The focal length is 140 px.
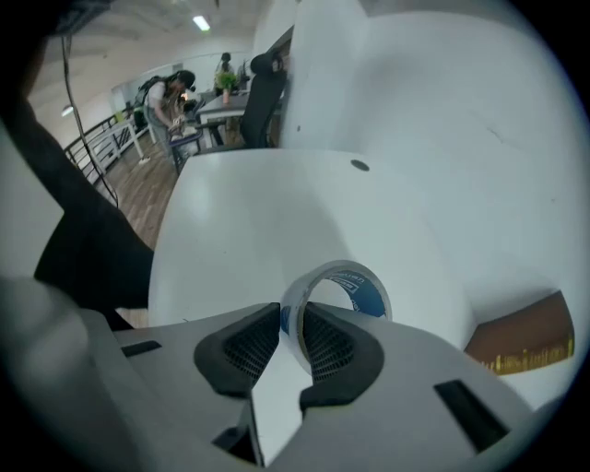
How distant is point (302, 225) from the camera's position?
263 millimetres

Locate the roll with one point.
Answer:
(354, 281)

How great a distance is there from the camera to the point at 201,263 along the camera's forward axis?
0.660 ft

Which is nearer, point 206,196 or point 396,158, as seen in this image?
point 206,196

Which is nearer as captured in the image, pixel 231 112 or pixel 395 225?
pixel 395 225

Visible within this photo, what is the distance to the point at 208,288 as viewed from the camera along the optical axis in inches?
7.26

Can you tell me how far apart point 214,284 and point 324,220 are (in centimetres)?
22.8

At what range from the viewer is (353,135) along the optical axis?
1.601ft

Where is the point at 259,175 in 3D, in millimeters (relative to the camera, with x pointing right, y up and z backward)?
(-87, 141, -322)

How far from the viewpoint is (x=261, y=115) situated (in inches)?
24.01

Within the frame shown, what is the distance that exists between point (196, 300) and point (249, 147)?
0.874 metres

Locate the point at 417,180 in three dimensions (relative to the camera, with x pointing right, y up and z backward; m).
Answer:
(0.345, 0.150, -0.306)

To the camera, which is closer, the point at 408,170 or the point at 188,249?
the point at 188,249

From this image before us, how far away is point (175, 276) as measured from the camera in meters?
0.182

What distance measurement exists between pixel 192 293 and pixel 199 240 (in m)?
0.093

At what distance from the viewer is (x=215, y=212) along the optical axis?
0.253 metres

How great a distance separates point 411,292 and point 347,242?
167mm

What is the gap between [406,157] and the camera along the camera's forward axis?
31.8 cm
